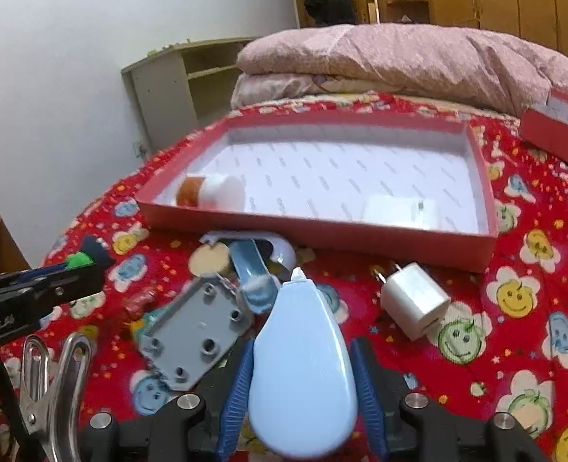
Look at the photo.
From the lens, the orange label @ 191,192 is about 8.7 in away.
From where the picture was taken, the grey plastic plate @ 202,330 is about 6.4 in away.
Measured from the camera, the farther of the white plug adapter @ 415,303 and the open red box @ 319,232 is the open red box.
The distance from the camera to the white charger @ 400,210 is 7.3 in.
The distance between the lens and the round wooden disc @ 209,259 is 7.8 in.
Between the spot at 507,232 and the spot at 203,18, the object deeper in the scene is the spot at 203,18.
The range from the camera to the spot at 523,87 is 18.3 in.
